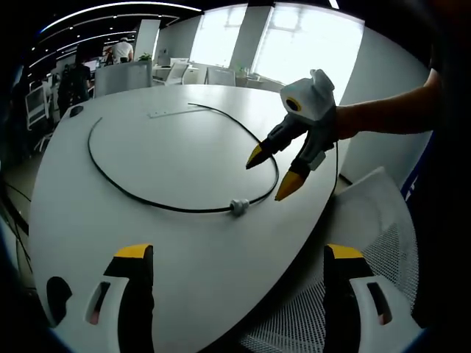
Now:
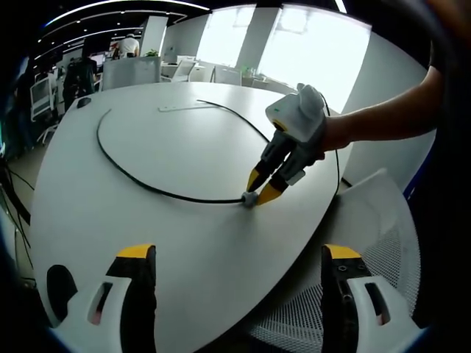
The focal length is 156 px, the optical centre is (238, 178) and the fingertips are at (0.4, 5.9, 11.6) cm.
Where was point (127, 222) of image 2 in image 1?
[118, 234]
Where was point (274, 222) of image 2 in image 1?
[265, 228]
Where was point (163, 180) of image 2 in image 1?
[151, 190]
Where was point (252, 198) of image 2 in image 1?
[240, 205]
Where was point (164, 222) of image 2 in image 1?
[154, 233]
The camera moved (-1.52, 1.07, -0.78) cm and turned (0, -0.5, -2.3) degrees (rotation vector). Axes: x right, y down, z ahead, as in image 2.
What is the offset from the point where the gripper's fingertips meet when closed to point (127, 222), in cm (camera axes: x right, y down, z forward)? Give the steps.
Same point in image 1: (118, 234)
Lens distortion: too large to triangulate
Depth by eye: about 17.8 cm
Right of the camera: about -16.1 cm
Down from the camera: about 6.4 cm
Offset = (right, down, depth) - fingertips = (-16.1, 6.4, 17.8) - (0.4, 5.9, 11.6) = (-16.5, 0.5, 6.2) cm
Between the fingers? no
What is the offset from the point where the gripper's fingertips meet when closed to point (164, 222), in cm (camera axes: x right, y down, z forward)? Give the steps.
Same point in image 1: (154, 233)
Lens distortion: too large to triangulate
Depth by eye: about 20.1 cm
Right of the camera: about -10.7 cm
Down from the camera: about 6.4 cm
Offset = (right, down, depth) - fingertips = (-10.7, 6.4, 20.1) - (0.4, 5.9, 11.6) = (-11.1, 0.5, 8.5) cm
Between the fingers? no
